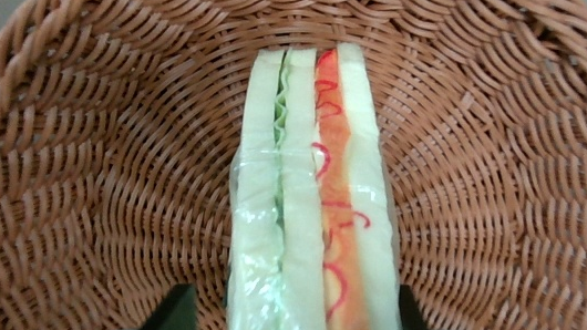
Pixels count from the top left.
EE-frame vertical error the basket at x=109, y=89:
7.9 centimetres up
L/R of the basket w.r.t. gripper:
Left
TCP to the basket along tool axis:
4.3 centimetres
